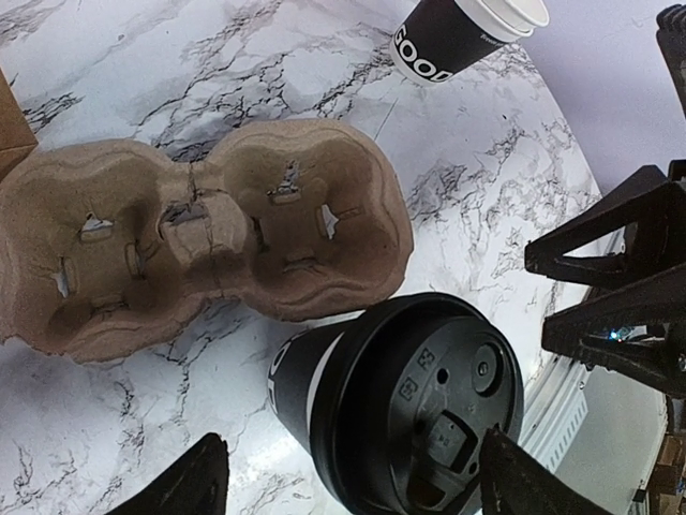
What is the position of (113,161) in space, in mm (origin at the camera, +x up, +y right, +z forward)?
(47, -109, 138)

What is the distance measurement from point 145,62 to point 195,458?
0.234 meters

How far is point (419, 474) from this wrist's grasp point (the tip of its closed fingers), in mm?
23

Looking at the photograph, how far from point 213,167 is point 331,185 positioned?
0.080 m

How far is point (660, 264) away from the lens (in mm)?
136

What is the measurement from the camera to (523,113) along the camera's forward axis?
38.6 cm

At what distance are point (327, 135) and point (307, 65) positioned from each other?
10.3 cm

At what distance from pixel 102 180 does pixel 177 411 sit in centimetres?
12.5

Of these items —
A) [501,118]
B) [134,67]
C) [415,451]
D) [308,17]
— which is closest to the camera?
[415,451]

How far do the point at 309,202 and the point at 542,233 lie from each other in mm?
271

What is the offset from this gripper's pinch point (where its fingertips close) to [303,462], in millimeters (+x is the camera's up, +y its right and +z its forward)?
(-68, -29, 105)

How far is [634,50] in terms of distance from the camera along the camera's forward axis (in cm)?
35.4

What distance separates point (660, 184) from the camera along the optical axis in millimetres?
114

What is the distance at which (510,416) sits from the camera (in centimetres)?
11.7

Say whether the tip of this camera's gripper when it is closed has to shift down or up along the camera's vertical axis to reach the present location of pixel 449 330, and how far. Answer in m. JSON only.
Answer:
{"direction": "up", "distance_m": 0.033}

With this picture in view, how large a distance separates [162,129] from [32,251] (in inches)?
4.17

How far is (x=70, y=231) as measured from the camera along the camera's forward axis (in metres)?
0.155

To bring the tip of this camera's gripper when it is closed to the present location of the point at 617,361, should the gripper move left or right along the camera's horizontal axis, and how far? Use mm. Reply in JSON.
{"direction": "right", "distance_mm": 104}

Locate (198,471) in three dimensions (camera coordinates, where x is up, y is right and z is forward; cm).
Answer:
(-5.1, -3.7, 7.4)

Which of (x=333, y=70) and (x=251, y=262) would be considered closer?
(x=251, y=262)

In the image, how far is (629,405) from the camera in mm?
446

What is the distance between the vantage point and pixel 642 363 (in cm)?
10.8

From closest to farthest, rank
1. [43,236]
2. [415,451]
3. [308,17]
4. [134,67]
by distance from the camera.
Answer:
1. [415,451]
2. [43,236]
3. [134,67]
4. [308,17]

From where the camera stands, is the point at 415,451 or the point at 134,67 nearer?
the point at 415,451

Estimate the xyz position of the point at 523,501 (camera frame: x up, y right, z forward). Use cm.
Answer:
(-5.3, 3.9, 6.3)

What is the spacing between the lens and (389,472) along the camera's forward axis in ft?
0.296
